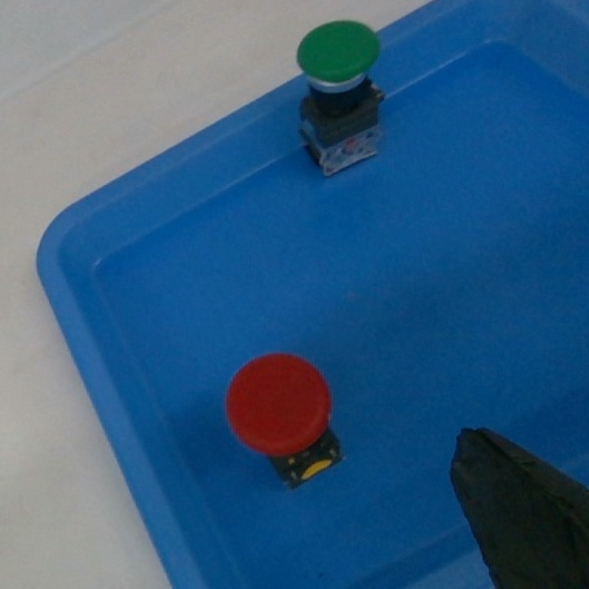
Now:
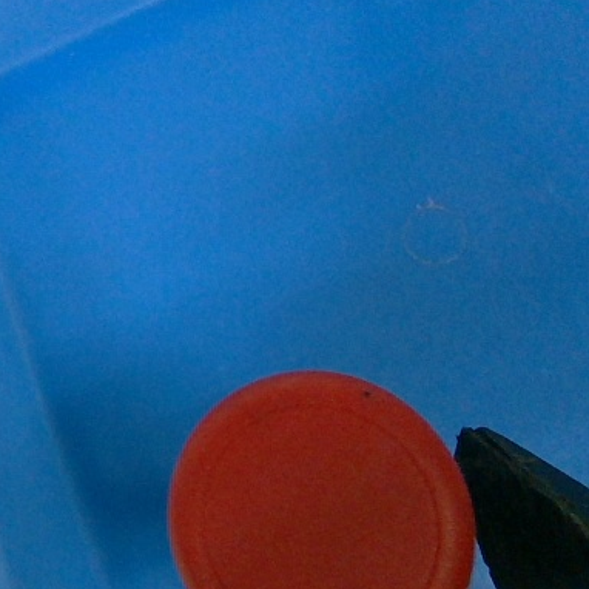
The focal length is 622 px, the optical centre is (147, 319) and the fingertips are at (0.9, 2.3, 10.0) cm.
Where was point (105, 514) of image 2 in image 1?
[206, 474]
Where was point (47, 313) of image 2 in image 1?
[158, 370]
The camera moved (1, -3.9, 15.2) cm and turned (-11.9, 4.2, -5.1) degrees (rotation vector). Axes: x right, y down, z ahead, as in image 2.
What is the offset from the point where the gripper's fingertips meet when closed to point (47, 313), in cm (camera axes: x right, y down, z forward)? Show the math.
In image 1: (158, 370)
Lens distortion: small
Corrected for the turn = (158, 370) rotated by (11.9, -4.2, 5.1) degrees = (113, 239)
Parallax in y = 239 - 313 = -74 px
Pixels from centre = 239 - 319 = -80 px
Depth = (focal length * move down - pixels from centre * move ahead) / parallax = (622 * (-3.9) - (-80) * 15.2) / (-74) = (-2425.8 - (-1216)) / (-74) = -1209.8 / (-74) = 16.3 cm
Right of the camera = (x - centre x) * depth / focal length = (47 - 147) * 16.3 / 622 = -2.6 cm
Down from the camera = (y - centre y) * depth / focal length = (313 - 319) * 16.3 / 622 = -0.2 cm
Offset = (right, down, depth) - fingertips = (-2.6, -0.2, 16.3) - (0.9, 2.3, 10.0) = (-3.5, -2.5, 6.3) cm
Between the fingers? no
